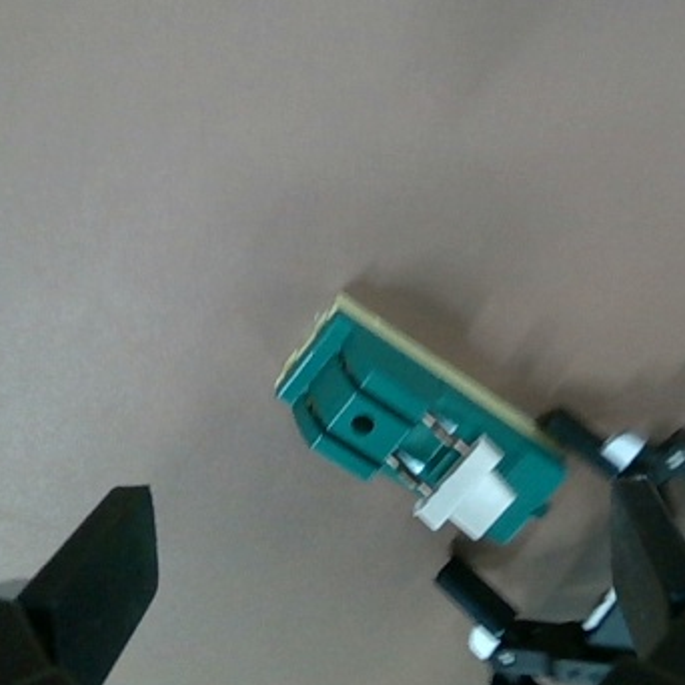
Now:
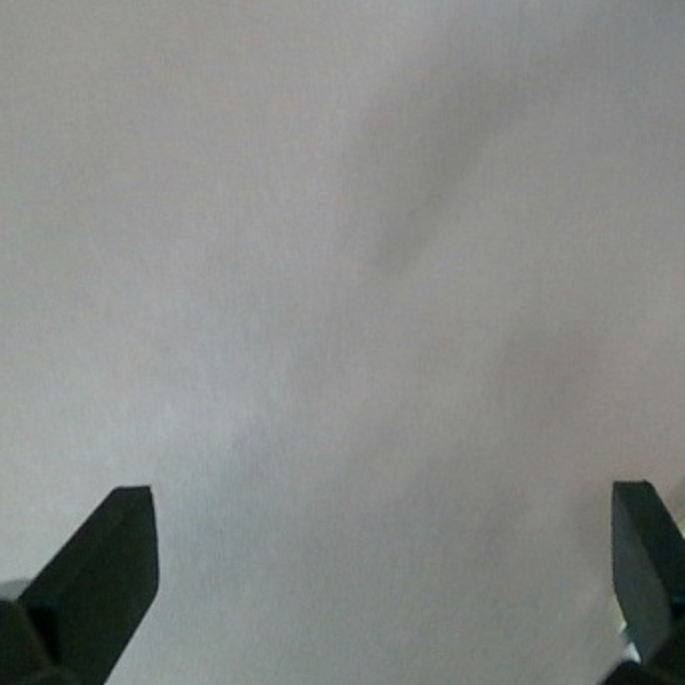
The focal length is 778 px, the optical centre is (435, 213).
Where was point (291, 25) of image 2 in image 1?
out of view
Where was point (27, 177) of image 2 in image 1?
out of view
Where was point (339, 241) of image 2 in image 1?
[44, 103]
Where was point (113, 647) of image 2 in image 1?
on the gripper
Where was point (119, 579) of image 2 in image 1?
on the gripper
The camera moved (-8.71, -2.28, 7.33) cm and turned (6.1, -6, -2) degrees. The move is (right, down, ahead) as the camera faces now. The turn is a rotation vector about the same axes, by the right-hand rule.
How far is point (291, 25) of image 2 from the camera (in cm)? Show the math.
In image 1: out of view, so can't triangulate
Depth by eye ≈ 22.7 cm
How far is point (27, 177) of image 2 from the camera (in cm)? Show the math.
In image 1: out of view, so can't triangulate
Depth by eye ≈ 23.8 cm
